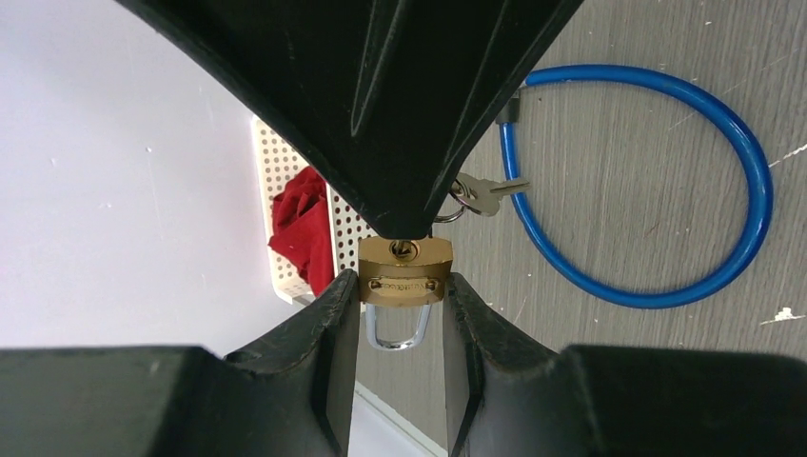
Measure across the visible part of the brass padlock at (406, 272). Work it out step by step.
Physical span ≈ 2.9 cm
Endpoints: (358, 271), (448, 273)
Apparent span = √((448 - 358)² + (273 - 271)²) = 90 px
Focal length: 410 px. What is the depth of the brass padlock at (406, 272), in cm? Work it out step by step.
Distance from the camera = focal length × physical span / apparent span = 410 × 2.9 / 90 = 13.2 cm
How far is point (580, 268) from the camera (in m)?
0.366
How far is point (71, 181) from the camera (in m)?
0.505
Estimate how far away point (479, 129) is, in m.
0.082
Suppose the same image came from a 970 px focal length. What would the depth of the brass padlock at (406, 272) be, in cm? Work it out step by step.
Distance from the camera = focal length × physical span / apparent span = 970 × 2.9 / 90 = 31.3 cm
